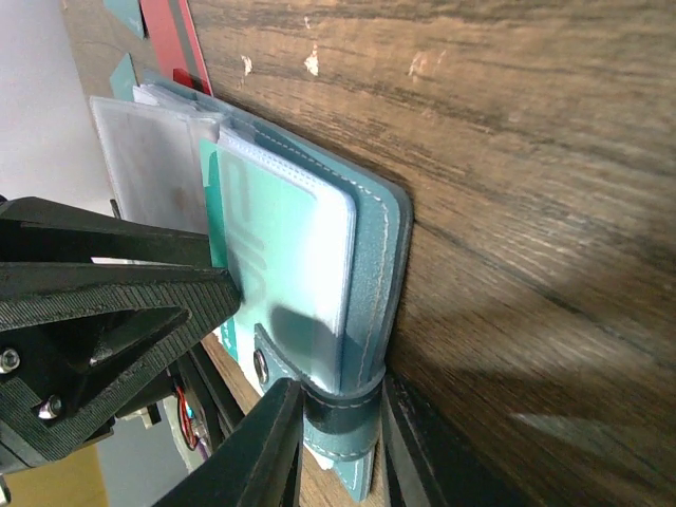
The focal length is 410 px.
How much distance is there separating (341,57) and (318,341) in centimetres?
6.3

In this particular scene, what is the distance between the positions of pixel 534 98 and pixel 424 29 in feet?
0.070

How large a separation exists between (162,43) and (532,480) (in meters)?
0.192

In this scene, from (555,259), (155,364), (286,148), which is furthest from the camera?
(155,364)

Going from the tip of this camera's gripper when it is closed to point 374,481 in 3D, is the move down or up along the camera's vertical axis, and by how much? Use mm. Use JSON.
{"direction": "down", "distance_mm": 33}

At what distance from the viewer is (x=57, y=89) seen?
499 mm

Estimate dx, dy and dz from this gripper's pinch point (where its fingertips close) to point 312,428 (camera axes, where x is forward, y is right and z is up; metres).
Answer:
(0.003, -0.007, -0.007)

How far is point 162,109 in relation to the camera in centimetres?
13.5

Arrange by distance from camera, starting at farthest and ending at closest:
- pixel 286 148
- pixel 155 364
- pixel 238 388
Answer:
pixel 238 388 → pixel 155 364 → pixel 286 148

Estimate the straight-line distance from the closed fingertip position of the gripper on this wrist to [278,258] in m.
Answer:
0.038

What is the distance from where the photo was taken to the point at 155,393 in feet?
1.202

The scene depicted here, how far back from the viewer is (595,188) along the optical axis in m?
0.048

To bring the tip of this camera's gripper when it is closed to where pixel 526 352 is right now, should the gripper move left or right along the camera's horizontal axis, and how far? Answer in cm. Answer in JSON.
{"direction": "right", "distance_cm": 2.8}

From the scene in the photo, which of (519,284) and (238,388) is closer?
(519,284)

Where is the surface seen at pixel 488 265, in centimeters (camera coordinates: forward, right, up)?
(6.4, 2.4, -0.2)

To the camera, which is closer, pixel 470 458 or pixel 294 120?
pixel 470 458

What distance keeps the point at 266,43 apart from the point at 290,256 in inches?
2.06

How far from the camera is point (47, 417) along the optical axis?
0.405 feet

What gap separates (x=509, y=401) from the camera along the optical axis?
0.225 feet

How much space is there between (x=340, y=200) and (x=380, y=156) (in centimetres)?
1.1

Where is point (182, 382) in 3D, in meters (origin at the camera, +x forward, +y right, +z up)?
(0.372, -0.140, -0.118)

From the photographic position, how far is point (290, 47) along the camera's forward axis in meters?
0.092

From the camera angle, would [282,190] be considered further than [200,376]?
No

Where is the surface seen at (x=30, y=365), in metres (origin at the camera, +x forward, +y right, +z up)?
(0.118, -0.089, -0.033)

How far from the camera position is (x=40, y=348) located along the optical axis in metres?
0.121

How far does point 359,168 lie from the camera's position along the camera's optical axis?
8.2 centimetres
